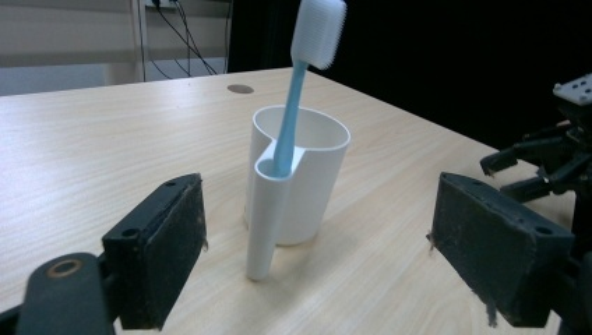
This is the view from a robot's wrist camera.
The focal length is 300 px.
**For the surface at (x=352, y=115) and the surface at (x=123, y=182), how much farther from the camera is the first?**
25.5 centimeters

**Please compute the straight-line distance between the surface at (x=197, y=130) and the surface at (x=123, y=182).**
13.2 centimeters

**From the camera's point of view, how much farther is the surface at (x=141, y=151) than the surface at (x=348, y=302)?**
11.3 centimeters

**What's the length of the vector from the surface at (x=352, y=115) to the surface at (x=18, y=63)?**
140.9 centimeters

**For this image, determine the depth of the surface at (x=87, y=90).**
43.8 centimeters

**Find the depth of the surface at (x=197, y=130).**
39.7 centimeters

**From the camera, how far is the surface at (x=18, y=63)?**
119.9 centimeters

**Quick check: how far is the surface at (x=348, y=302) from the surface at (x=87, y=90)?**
45.7 centimeters

